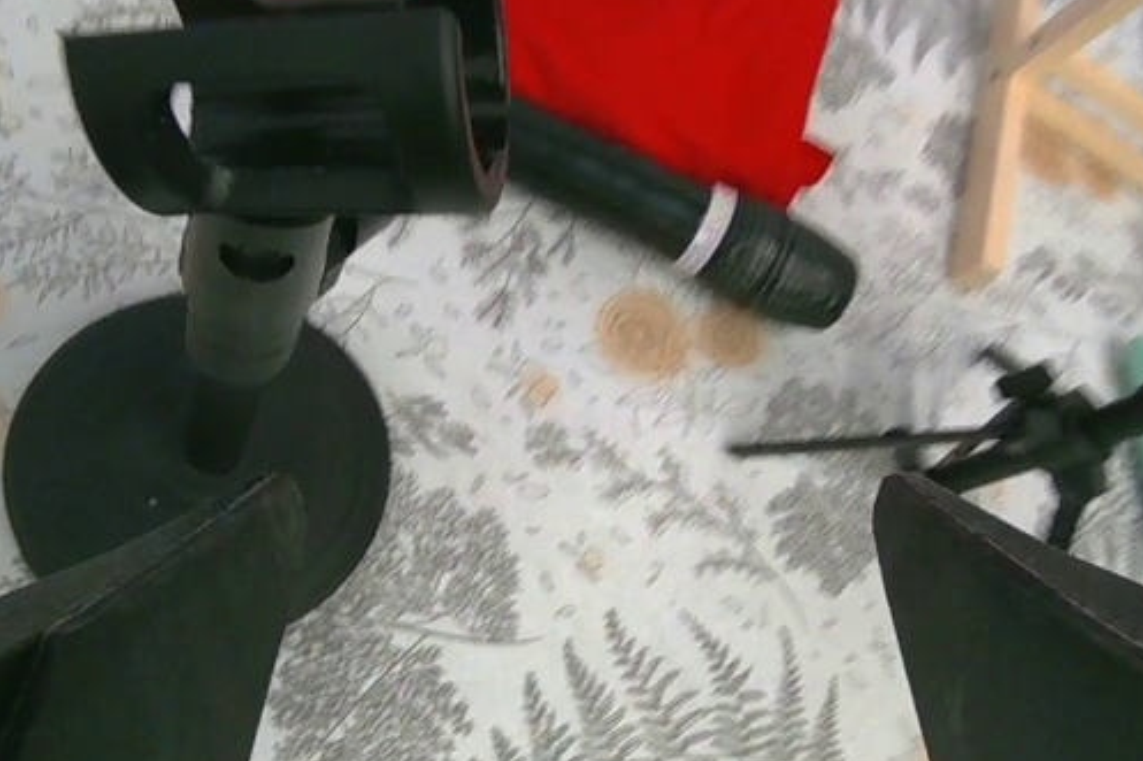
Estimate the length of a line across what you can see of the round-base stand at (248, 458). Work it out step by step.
Physical size ≈ 10.9 cm
Opposite edges: (14, 419), (386, 481)
Size in the image = √((386 − 14)² + (481 − 419)²) = 377 px
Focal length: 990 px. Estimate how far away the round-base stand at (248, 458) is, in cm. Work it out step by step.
Distance = focal length × physical size ÷ size in the image = 990 × 10.9 ÷ 377 = 28.6 cm
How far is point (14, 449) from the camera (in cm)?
28.1
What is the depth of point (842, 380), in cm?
43.0
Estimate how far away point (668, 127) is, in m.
0.401
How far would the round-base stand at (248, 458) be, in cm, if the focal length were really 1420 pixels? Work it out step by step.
Distance = focal length × physical size ÷ size in the image = 1420 × 10.9 ÷ 377 = 41.1 cm
